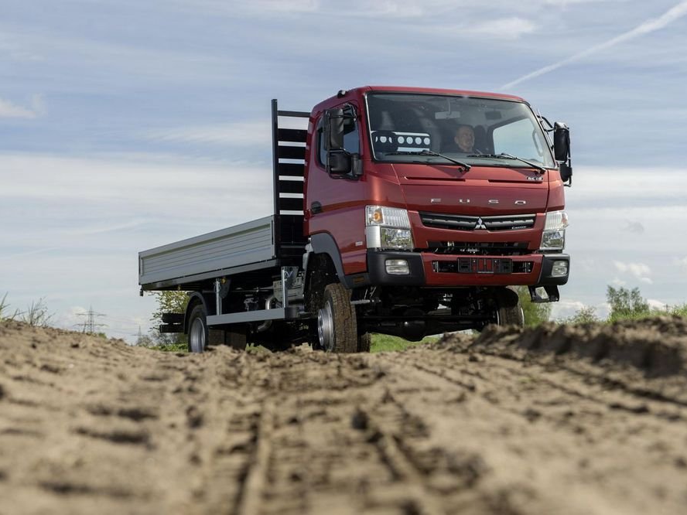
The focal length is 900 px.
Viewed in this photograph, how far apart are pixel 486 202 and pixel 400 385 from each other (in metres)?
4.19

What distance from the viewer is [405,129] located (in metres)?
10.6

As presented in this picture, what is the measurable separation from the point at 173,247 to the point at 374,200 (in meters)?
7.16

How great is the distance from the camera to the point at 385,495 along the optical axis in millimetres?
3646

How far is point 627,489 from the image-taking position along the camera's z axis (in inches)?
144

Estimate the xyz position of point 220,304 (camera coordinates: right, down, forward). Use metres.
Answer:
(-2.02, 0.77, 14.72)

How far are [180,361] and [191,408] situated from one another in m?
3.82

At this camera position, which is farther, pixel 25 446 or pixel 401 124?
pixel 401 124

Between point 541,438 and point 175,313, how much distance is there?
13.1 m

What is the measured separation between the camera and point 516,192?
34.4ft

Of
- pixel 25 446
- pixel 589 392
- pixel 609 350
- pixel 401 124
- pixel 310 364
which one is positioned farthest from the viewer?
pixel 401 124

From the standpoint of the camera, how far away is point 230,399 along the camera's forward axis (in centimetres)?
644

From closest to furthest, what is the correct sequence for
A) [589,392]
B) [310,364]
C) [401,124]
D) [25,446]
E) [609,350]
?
[25,446]
[589,392]
[609,350]
[310,364]
[401,124]

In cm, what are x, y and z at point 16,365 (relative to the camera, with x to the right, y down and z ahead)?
(-278, 92, 767)

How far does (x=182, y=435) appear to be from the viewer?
196 inches

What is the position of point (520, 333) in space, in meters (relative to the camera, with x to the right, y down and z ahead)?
(1.73, 0.75, 8.78)

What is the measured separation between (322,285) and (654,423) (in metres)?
6.87

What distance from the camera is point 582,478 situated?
382 cm

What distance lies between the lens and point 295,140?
13.1 meters

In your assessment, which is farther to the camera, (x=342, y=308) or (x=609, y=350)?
(x=342, y=308)

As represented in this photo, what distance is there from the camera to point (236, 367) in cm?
854

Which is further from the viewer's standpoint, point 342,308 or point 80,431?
point 342,308

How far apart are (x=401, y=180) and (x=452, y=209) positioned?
694 mm
